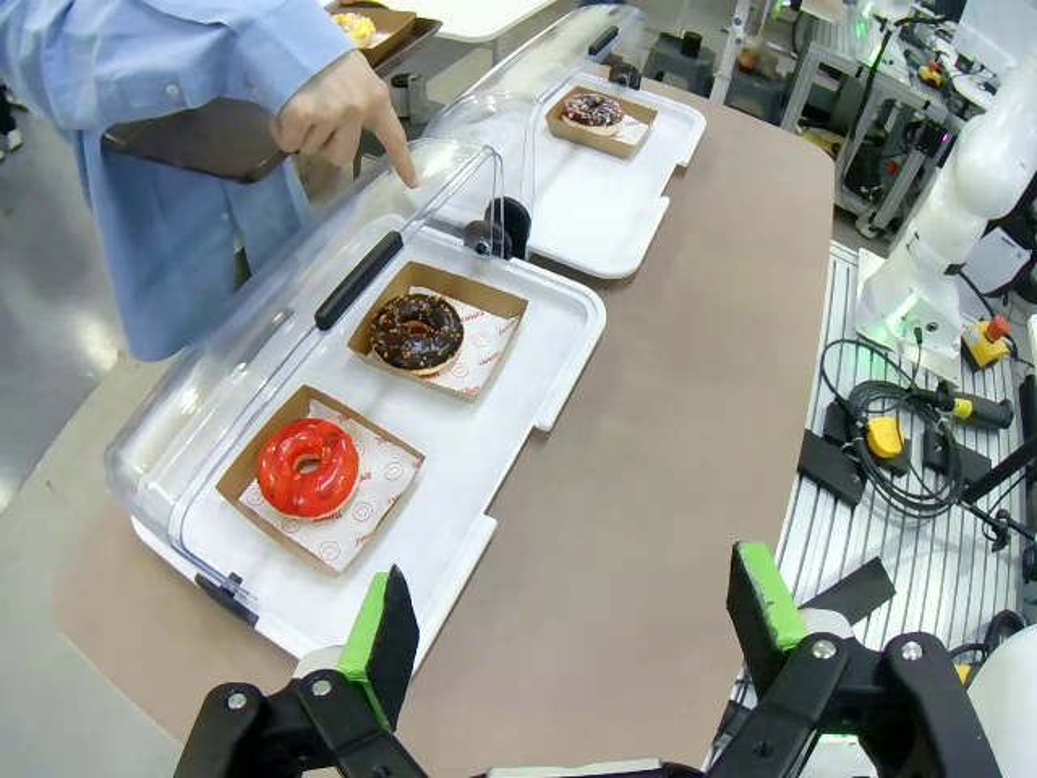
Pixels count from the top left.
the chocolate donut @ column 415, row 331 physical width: 8.8 centimetres.
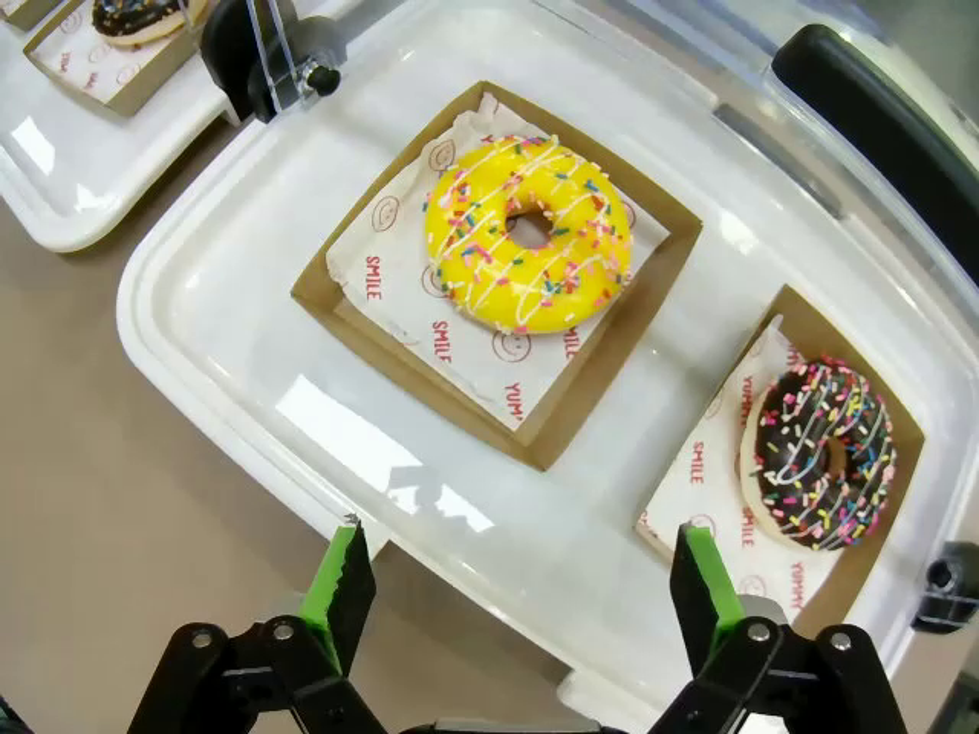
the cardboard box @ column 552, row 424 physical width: 13.6 centimetres.
